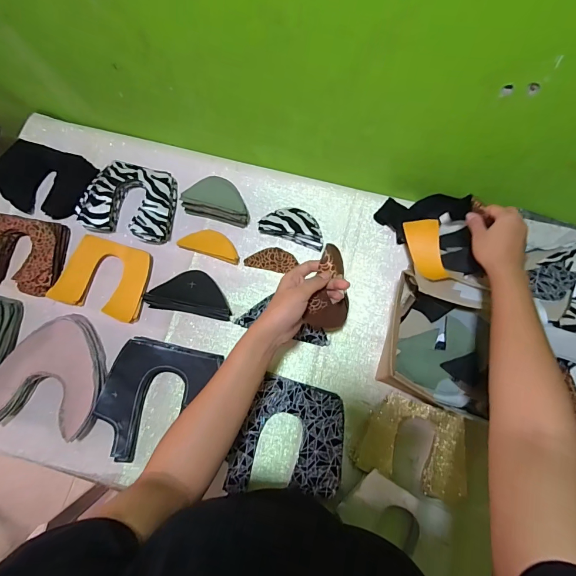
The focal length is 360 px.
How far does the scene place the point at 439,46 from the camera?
0.378 meters

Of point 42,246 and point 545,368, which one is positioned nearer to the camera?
point 545,368

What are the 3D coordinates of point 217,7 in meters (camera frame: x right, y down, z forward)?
(-0.084, -0.333, 0.424)

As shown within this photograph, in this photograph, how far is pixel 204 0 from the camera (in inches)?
16.49

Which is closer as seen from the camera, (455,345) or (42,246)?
(455,345)

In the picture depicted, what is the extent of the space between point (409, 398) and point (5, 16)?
2.768 feet

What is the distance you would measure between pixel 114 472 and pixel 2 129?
2.463ft

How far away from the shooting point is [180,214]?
67.3 cm

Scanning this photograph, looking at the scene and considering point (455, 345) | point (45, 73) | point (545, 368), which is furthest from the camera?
point (45, 73)

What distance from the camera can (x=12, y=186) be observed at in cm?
66.2

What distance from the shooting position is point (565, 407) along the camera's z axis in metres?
0.333

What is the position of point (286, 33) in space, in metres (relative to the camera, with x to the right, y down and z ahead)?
(-0.002, -0.301, 0.422)

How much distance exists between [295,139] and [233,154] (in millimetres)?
150

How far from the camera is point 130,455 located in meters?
0.550

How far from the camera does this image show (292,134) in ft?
1.919

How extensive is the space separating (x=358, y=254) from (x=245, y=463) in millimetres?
395

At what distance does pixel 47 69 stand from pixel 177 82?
0.253 meters

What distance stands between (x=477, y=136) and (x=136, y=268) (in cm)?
57.1

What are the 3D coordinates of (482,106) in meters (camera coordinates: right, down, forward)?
(0.238, -0.222, 0.435)

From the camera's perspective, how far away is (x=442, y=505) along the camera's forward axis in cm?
51.8

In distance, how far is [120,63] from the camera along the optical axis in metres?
0.550

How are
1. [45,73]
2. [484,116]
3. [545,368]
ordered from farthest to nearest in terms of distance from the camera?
[45,73] → [484,116] → [545,368]

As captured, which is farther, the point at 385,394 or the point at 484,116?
the point at 385,394
